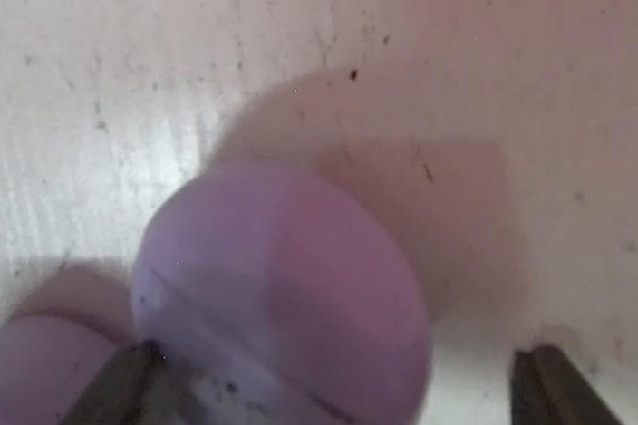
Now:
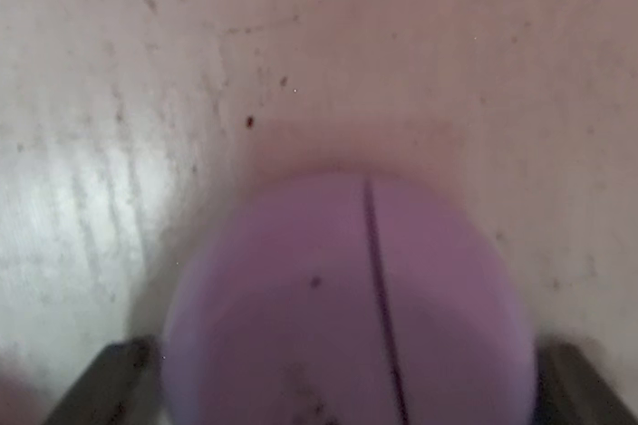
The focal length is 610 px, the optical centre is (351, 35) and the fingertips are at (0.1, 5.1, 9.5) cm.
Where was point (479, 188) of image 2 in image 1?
[562, 150]
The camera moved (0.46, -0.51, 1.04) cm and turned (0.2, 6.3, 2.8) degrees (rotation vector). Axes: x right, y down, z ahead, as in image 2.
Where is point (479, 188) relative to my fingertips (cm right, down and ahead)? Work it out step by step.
In image 1: (562, 150)
Lens distortion: small
With the camera's turn undone = (562, 150) rotated by (-0.2, -6.3, -2.8) degrees = (495, 140)
Shift in y = 140 - 188 = -48 px
Pixels from centre = 140 - 35 = 105 px
Depth = (focal length * move down - pixels from centre * move ahead) / shift = (610 * (-0.51) - 105 * 1.04) / (-48) = (-311.1 - 109.2) / (-48) = -420.3 / (-48) = 8.8 cm
Right of the camera = (x - centre x) * depth / focal length = (479 - 351) * 8.8 / 610 = 1.8 cm
Down from the camera = (y - centre y) * depth / focal length = (188 - 35) * 8.8 / 610 = 2.2 cm
Offset = (right, down, depth) - fingertips = (1.8, 2.2, 8.8) - (0.1, 5.1, 9.5) = (1.7, -2.9, -0.7) cm
Between the fingers? no
